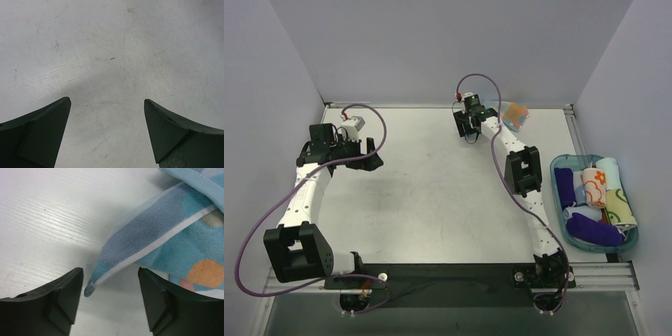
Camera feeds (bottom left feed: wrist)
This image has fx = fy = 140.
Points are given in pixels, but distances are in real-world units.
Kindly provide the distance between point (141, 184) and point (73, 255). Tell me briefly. approx 117 mm
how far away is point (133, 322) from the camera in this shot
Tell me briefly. The camera is 184 mm from point (133, 322).
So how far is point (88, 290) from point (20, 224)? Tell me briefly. Somewhere around 107 mm.
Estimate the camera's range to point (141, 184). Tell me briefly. Somewhere near 162 mm.
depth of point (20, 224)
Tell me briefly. About 154 mm from the camera.
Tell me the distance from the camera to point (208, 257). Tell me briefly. Looks like 155 mm.
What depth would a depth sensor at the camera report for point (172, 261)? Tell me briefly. Its depth is about 159 mm.
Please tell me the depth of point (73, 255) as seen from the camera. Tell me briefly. Point (73, 255) sits about 165 mm away.
